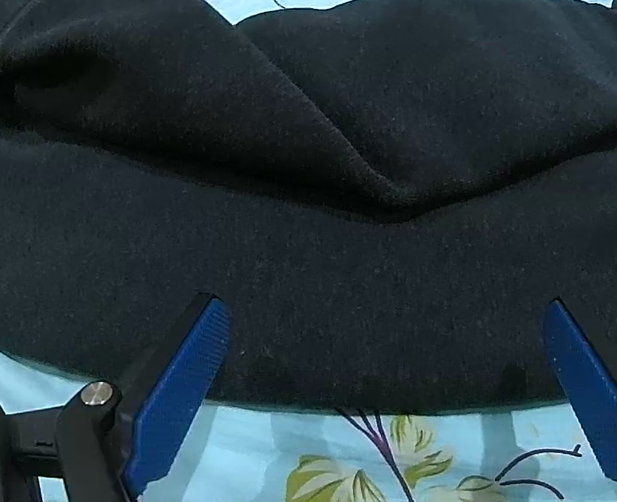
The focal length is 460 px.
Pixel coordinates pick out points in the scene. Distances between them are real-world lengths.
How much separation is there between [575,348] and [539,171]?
0.360ft

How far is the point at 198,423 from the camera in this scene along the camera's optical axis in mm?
138

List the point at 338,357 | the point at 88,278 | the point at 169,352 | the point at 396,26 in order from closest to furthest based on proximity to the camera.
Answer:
1. the point at 169,352
2. the point at 338,357
3. the point at 88,278
4. the point at 396,26

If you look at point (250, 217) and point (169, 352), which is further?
point (250, 217)

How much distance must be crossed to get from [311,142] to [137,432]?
0.394ft

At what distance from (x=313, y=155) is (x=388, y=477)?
0.370 feet

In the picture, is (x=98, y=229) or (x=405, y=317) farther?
(x=98, y=229)

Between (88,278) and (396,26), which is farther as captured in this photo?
(396,26)

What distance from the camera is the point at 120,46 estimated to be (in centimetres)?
16.6

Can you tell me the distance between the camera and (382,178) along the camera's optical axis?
16.4cm

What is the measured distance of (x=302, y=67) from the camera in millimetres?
179

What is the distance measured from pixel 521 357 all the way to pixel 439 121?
9.9cm

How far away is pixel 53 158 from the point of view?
0.198 meters

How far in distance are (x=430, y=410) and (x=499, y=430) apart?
0.023m

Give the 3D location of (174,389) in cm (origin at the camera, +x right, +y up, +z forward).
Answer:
(-2.9, -3.0, 9.1)

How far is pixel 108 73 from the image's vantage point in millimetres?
170

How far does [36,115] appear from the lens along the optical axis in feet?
0.678

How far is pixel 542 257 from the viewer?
0.152 metres

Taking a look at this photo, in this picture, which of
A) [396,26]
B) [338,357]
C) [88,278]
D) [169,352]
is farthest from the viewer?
[396,26]

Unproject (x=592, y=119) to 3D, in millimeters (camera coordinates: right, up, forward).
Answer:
(131, 58, 174)

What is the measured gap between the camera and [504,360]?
0.440 feet

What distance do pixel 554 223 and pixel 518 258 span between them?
25 mm

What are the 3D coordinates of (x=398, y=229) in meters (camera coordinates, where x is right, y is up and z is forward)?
(0.033, 0.008, 0.164)
